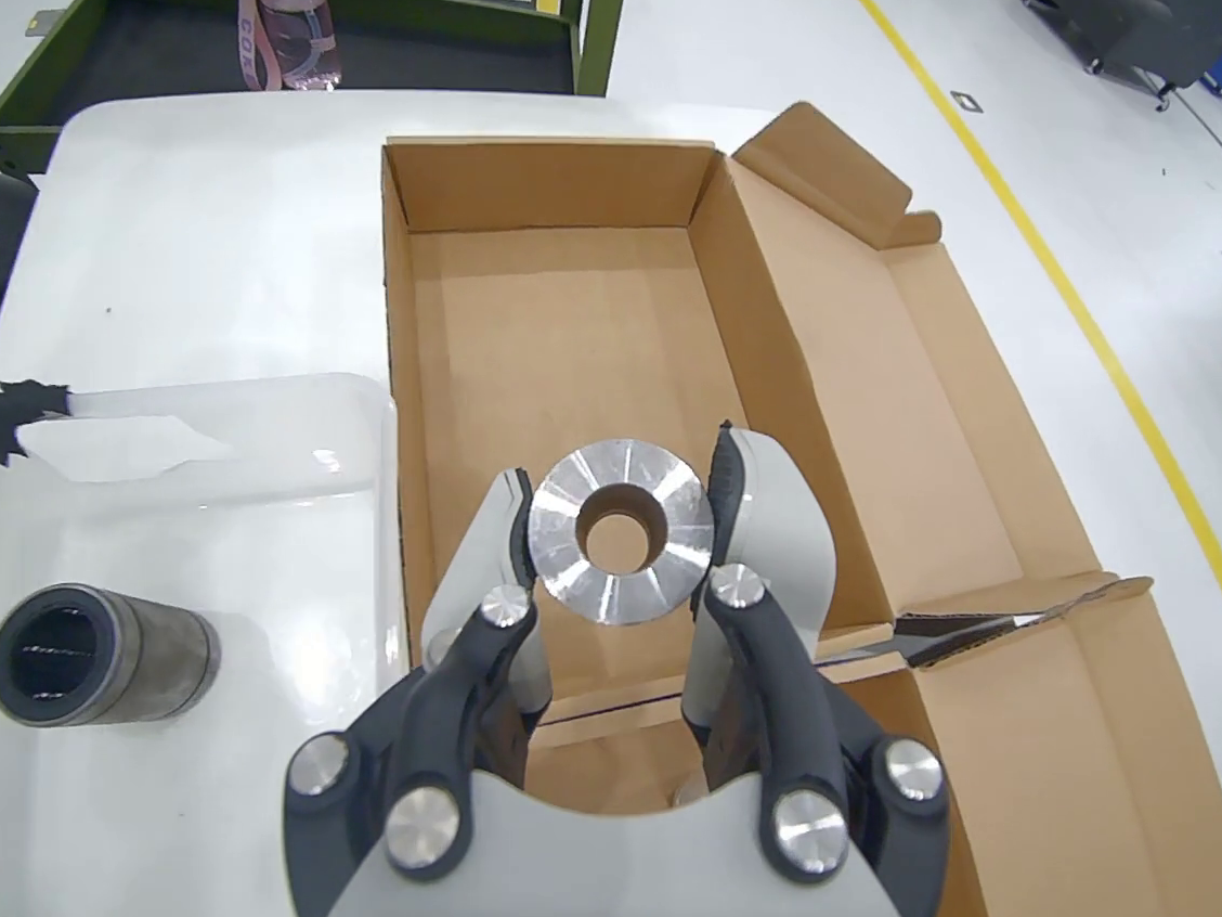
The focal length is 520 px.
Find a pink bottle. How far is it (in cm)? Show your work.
Pixel: (284, 14)
Opposite edges: (239, 7), (327, 2)
Size in the image = √((327 − 239)² + (7 − 2)²) = 88 px
Physical size ≈ 10.1 cm
Depth = focal length × physical size / size in the image = 520 × 10.1 / 88 = 59.7 cm
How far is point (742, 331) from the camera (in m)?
0.34
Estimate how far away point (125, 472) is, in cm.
22.4
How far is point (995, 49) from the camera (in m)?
2.15
